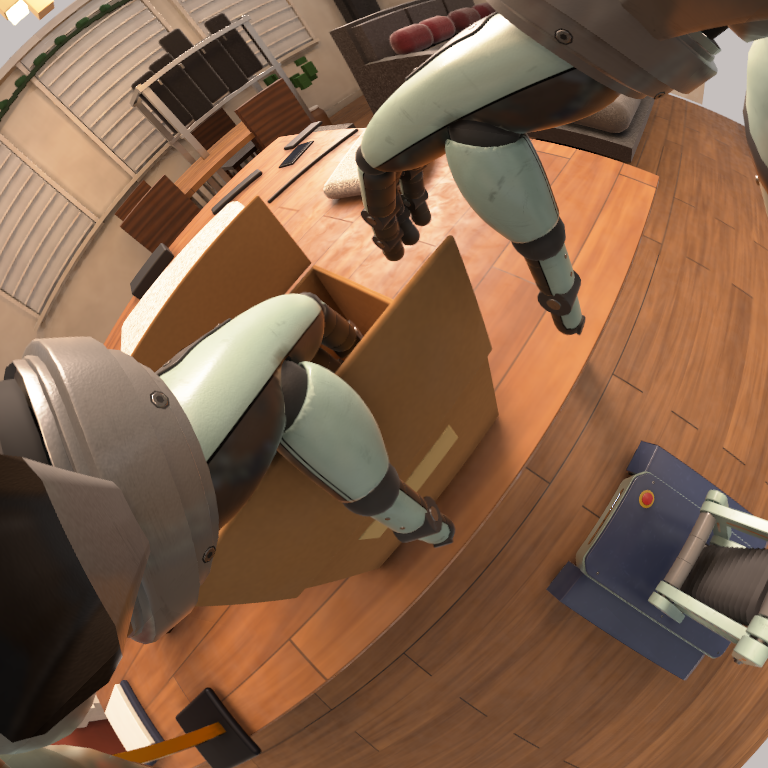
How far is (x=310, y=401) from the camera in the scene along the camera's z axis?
87 millimetres

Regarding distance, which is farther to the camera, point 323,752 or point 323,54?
point 323,54

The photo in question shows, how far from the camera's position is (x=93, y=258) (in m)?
2.044

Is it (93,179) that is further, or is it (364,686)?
(93,179)

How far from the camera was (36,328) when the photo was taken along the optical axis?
1777mm

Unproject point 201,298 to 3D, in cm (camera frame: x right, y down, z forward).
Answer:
(-15.5, -7.2, 24.4)

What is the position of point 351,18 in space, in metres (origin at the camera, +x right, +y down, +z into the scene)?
(-0.359, -4.040, 2.012)

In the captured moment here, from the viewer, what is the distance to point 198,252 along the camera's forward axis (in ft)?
2.302

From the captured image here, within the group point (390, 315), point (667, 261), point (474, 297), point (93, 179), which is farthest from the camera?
point (93, 179)

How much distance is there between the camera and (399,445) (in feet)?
0.595

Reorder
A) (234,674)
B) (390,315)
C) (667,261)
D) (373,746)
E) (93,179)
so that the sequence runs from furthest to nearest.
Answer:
(93,179) > (667,261) > (373,746) > (234,674) > (390,315)

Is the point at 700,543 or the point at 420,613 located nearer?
the point at 700,543

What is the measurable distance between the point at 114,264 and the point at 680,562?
390.8 centimetres

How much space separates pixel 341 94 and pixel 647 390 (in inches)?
165.78

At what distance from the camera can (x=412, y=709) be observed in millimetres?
749

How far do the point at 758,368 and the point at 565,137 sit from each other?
1539 millimetres

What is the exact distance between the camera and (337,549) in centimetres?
19.4

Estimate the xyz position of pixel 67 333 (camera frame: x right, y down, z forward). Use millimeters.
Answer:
(-3064, -489, 2127)

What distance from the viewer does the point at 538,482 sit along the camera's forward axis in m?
0.940

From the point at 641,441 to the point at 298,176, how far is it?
4.124ft

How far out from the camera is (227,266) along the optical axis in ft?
0.813

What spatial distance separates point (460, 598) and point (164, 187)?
7.376 ft

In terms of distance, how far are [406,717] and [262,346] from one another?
1.361 m
